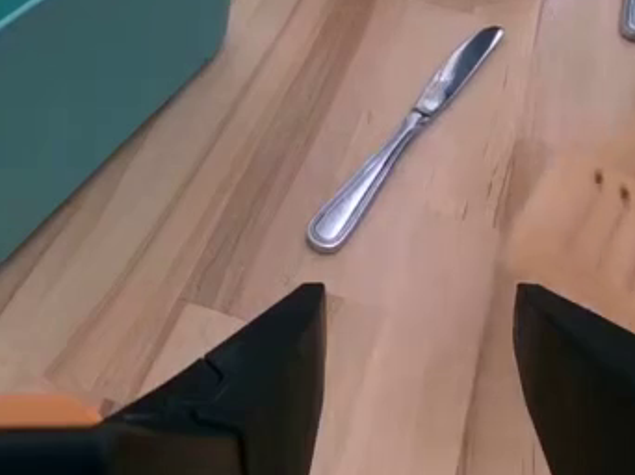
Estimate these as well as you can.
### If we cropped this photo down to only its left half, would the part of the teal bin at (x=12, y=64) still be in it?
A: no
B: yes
B

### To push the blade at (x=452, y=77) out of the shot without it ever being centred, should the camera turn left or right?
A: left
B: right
A

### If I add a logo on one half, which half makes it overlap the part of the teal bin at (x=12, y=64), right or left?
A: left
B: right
A

